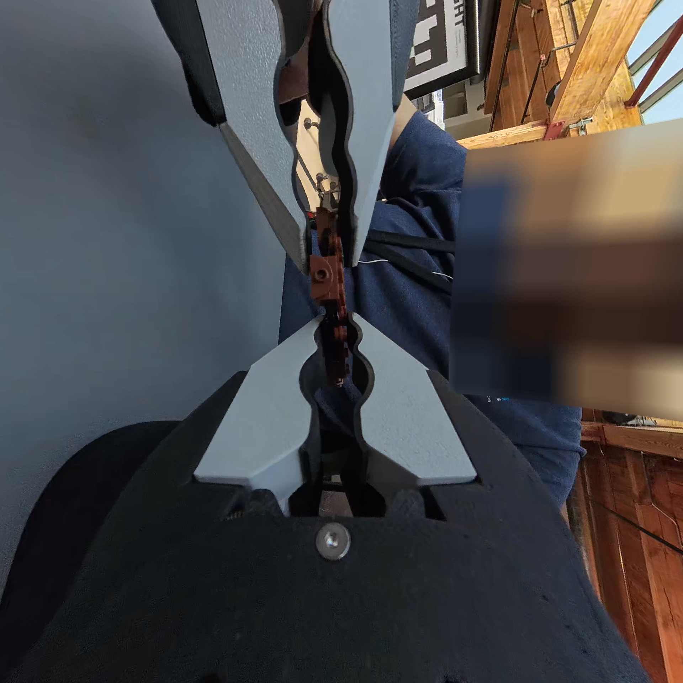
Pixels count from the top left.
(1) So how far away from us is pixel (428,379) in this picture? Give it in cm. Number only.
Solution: 9.1
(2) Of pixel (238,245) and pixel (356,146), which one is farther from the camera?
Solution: pixel (238,245)
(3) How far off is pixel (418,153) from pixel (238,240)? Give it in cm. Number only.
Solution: 27.7
